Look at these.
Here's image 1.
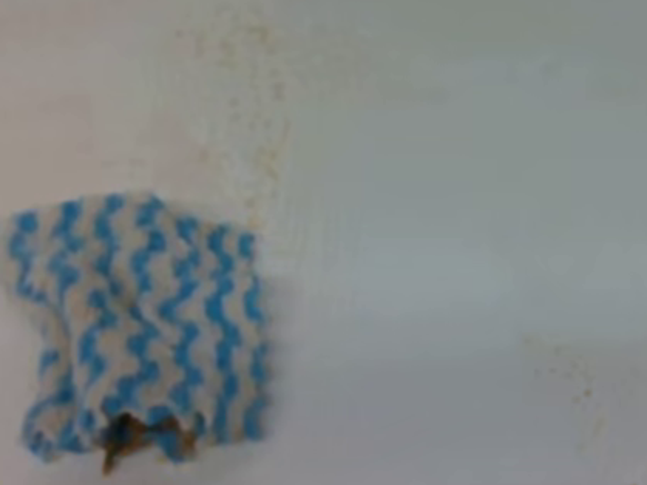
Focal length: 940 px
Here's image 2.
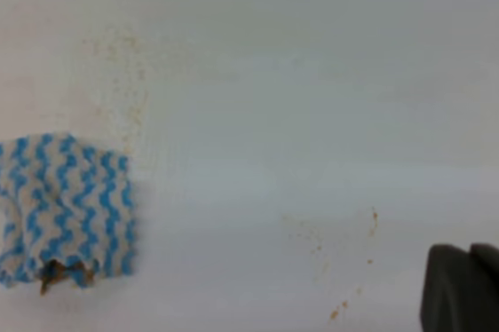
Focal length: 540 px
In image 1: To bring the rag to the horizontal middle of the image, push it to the right.
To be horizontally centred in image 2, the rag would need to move right.
